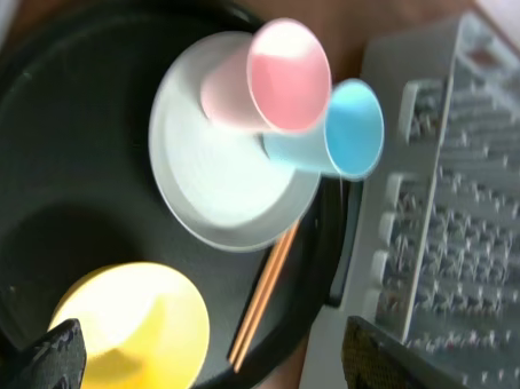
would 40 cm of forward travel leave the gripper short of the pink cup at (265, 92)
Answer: no
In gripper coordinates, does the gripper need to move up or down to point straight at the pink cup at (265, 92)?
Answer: up
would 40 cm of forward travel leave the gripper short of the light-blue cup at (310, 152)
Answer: no
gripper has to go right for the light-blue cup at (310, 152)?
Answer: yes
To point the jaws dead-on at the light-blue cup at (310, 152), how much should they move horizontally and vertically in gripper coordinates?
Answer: right 76 mm and down 21 mm
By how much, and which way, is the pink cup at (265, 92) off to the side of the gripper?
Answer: right 33 mm
